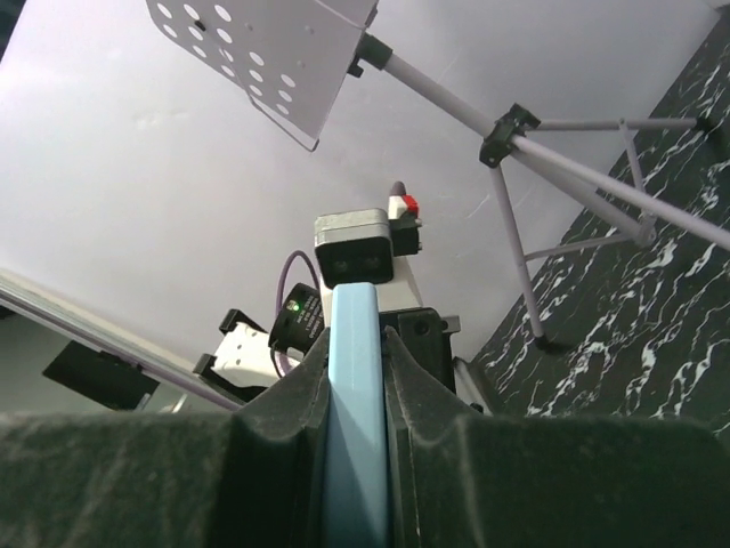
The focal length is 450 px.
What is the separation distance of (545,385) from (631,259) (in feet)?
0.674

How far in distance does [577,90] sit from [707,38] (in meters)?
0.198

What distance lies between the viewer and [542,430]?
34 mm

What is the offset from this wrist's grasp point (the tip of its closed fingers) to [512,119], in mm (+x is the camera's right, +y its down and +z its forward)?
(160, -192, 332)

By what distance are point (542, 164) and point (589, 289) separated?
24.9 centimetres

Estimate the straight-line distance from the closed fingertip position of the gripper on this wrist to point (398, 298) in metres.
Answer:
0.118

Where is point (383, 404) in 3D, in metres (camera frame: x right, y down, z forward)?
(0.004, 0.026, 0.094)

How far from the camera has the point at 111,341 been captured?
81.9 cm

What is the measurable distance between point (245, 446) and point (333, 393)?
55 millimetres

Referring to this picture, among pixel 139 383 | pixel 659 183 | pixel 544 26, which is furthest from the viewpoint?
pixel 139 383

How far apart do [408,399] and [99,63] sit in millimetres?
861

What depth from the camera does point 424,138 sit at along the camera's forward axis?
0.773 meters

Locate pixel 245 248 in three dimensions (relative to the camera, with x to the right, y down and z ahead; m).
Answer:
(-0.219, -0.055, 0.816)

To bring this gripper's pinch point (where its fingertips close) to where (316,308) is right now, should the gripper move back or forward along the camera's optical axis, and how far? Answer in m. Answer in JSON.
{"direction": "forward", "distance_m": 0.184}

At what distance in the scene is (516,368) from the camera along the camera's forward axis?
70.4 cm

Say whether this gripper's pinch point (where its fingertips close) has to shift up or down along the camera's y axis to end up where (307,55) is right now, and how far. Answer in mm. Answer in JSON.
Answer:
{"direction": "up", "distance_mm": 248}

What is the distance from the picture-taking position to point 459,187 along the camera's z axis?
79.8 cm

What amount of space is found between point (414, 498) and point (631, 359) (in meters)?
0.550

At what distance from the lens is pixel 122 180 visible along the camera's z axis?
776 millimetres

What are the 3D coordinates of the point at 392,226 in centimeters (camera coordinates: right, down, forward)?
(1.5, -2.9, 24.8)

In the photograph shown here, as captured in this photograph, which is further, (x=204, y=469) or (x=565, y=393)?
(x=565, y=393)

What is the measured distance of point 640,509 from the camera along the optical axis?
1.19 inches

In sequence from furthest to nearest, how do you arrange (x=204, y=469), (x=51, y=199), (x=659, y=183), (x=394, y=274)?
(x=51, y=199) → (x=659, y=183) → (x=394, y=274) → (x=204, y=469)

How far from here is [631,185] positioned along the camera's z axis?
2.227 feet

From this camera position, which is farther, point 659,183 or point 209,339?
point 209,339

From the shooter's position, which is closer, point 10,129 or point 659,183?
point 659,183

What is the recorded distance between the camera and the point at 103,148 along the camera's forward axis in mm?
760
